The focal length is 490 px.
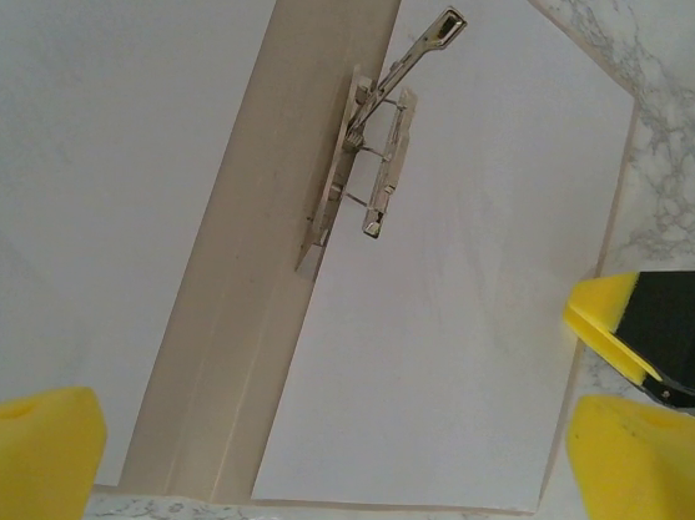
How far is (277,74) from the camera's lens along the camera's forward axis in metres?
0.21

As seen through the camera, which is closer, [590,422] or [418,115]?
[590,422]

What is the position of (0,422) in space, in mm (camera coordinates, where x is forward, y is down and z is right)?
(74, 25, -55)

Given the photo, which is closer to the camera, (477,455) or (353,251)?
(353,251)

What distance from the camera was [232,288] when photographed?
20.6cm

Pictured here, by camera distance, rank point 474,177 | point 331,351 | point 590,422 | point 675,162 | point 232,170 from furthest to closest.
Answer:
point 675,162
point 474,177
point 331,351
point 232,170
point 590,422

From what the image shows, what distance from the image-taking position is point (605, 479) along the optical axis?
0.277ft

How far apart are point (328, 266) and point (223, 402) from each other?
77 mm

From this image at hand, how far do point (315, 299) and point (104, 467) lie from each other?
0.358ft

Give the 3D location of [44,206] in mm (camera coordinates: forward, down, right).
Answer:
(168, -19, -107)

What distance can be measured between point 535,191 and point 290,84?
0.568 feet

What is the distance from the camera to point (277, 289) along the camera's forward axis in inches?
8.55

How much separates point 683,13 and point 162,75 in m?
0.41

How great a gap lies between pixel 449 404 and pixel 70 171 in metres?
0.22

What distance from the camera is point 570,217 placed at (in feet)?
1.08

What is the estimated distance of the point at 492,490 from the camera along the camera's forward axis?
0.30 metres

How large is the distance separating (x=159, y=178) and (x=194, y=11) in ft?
0.22

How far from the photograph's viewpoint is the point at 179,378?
19.7 centimetres

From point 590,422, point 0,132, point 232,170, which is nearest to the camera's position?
point 590,422

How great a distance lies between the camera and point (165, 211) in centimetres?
19.0

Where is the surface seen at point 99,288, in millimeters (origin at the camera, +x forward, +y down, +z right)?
(179, 11, -93)

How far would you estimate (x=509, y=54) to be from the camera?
0.29m
